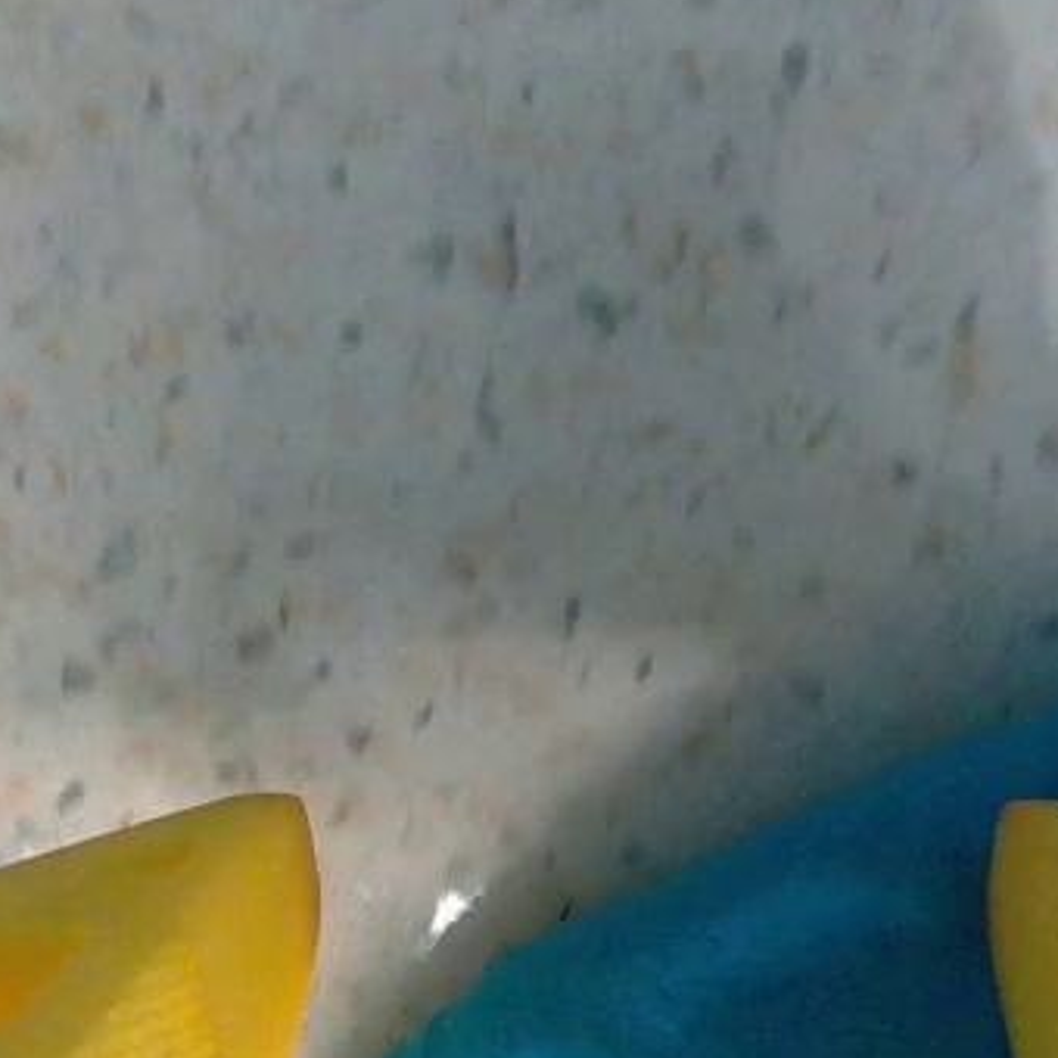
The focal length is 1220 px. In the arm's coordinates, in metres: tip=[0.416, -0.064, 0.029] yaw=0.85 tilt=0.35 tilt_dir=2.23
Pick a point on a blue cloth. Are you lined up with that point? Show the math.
Blue cloth: pixel (788, 1006)
Going straight down, the gripper lands at: (648, 866)
Error right in the image ≈ 0.010 m
Error up in the image ≈ -0.008 m
Image right, in the arm's axes = (cos(yaw), sin(yaw)) = (cos(0.85), sin(0.85)) = (0.660, 0.751)
Image up, in the arm's axes = (-sin(yaw), cos(yaw)) = (-0.751, 0.660)
Move = error right × image right + error up × image up = 0.010 × (0.660, 0.751) + (-0.008) × (-0.751, 0.660) = (0.013, 0.002) m
Goal = tip + move = (0.416, -0.064) + (0.013, 0.002) = (0.429, -0.062) m
Length of the move = √(0.013² + 0.002²) = 0.013 m
Lined up (within 0.02 m)? 0.013 < 0.02, so yes
